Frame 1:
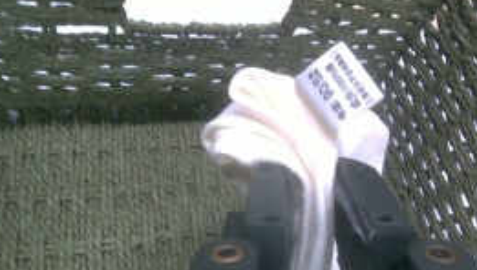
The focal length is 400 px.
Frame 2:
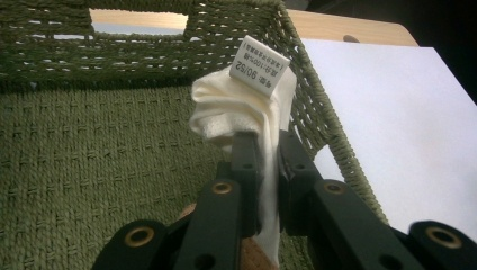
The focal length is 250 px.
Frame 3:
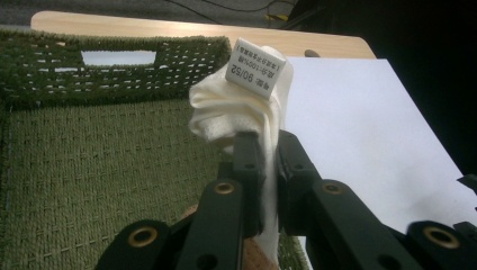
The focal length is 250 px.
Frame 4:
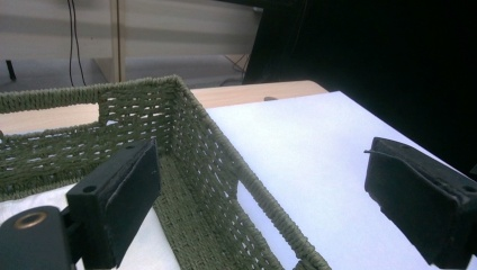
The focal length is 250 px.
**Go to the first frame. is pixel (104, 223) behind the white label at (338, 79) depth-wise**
yes

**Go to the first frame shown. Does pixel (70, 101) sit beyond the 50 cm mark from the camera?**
no

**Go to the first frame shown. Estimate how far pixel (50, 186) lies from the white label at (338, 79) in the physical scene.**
~16.2 cm

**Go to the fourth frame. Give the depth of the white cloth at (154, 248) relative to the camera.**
24.1 cm.

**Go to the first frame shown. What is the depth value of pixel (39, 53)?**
Approximately 19.6 cm.

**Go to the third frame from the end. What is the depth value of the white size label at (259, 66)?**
10.1 cm from the camera.

